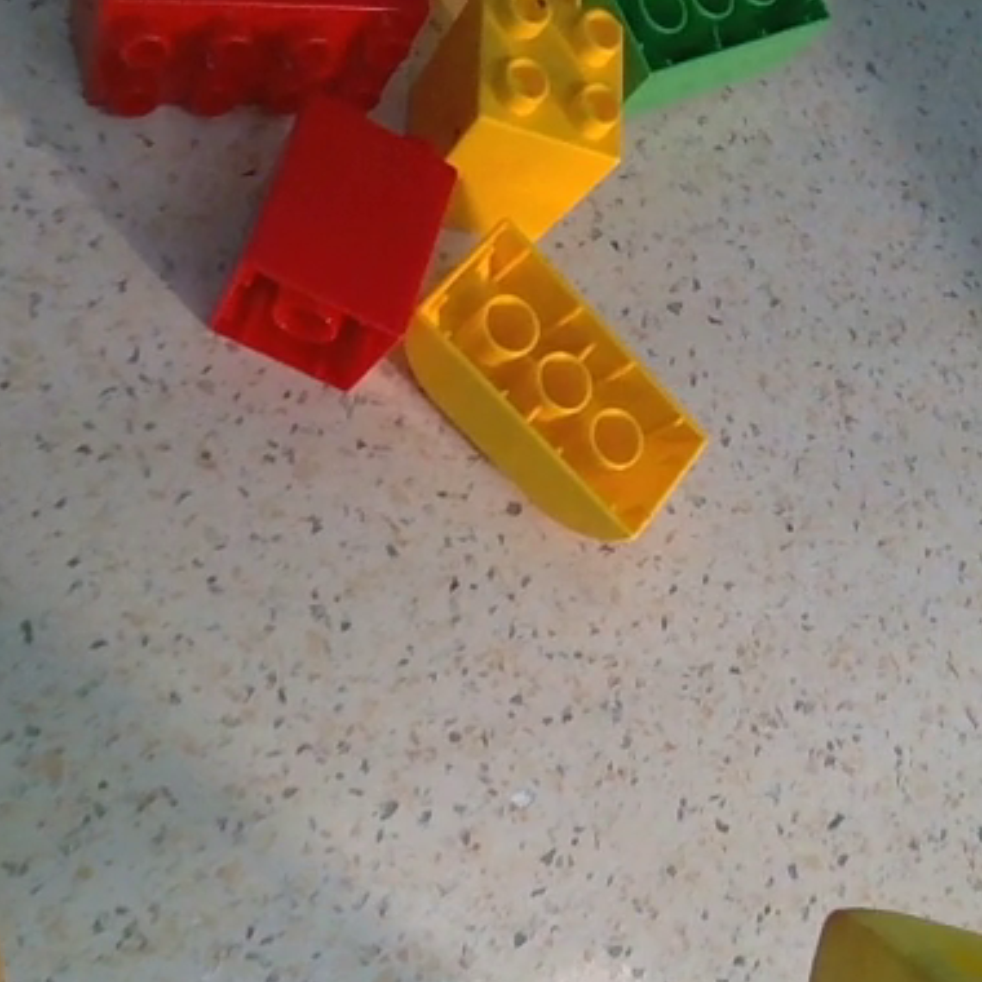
- Give your best guess for how wide the red brick near (339,241) is. Give it in centimetres.
- 3.2 cm
- Guess the length of the red brick near (339,241). Give it in centimetres.
- 4.8 cm
- Which is closest to the camera between the red brick near (339,241) and the yellow brick near (567,391)?
- the red brick
